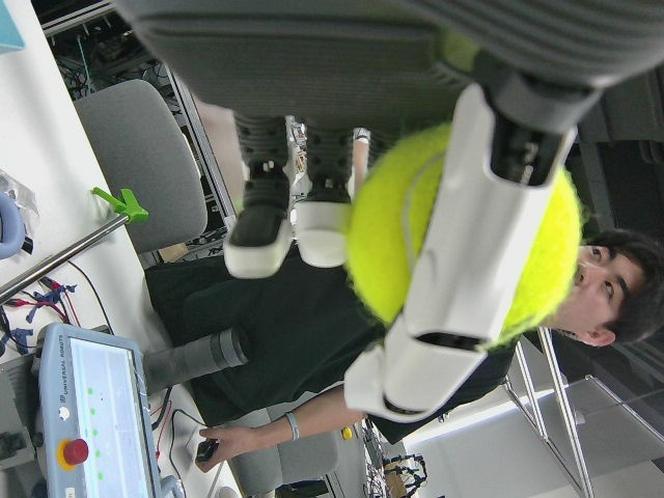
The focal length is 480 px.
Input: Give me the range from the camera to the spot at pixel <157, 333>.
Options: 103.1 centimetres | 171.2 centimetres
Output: 103.1 centimetres
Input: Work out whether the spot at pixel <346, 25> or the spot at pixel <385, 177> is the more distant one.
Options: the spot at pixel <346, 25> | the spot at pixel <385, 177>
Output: the spot at pixel <385, 177>
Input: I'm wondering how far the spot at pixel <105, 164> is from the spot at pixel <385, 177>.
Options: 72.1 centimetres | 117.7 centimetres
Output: 117.7 centimetres
